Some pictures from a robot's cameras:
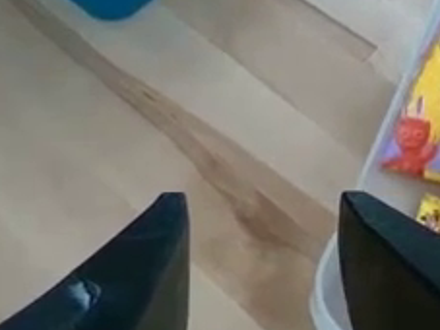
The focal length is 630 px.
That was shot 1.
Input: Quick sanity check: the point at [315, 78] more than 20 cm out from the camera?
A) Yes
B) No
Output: A
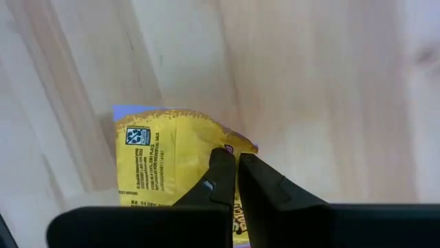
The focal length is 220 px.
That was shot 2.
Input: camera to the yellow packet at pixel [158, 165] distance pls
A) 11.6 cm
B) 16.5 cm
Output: A
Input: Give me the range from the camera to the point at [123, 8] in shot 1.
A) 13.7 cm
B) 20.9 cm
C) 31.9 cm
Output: C
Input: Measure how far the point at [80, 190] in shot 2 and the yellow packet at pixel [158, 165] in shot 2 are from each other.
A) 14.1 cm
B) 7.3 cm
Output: B
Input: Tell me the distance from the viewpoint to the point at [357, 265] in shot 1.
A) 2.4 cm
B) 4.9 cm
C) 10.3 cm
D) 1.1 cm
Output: C
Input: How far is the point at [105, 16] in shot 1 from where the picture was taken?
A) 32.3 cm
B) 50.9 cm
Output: A
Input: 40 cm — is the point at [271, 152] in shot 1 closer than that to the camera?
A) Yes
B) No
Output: A
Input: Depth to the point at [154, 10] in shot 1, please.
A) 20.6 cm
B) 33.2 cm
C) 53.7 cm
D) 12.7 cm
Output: B
